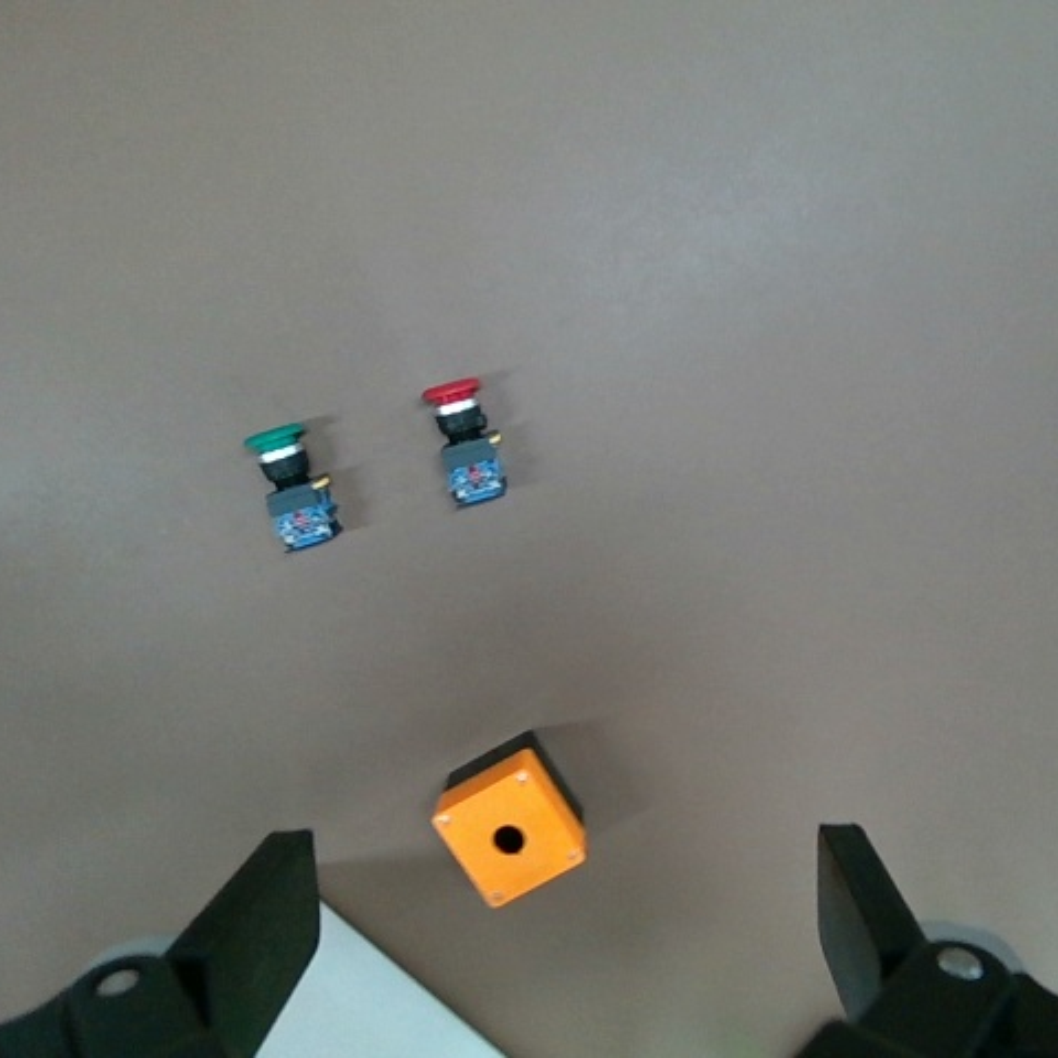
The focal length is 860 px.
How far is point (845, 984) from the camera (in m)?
0.14
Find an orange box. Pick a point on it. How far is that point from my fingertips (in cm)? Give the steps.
Where the fingertips would meet: pixel (568, 843), depth: about 16.4 cm
Orange box: pixel (510, 823), depth: about 55.5 cm
Ahead = object depth - fingertip depth = 55.5 - 16.4 = 39.1 cm
Right of the fingertips: about -6.4 cm
Down from the fingertips: about 13.0 cm
Distance = sqrt(ahead^2 + right^2 + down^2) = sqrt(39.1^2 + (-6.4)^2 + 13.0^2) = 41.7 cm
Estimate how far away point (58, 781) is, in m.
0.60
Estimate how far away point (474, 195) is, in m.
0.54
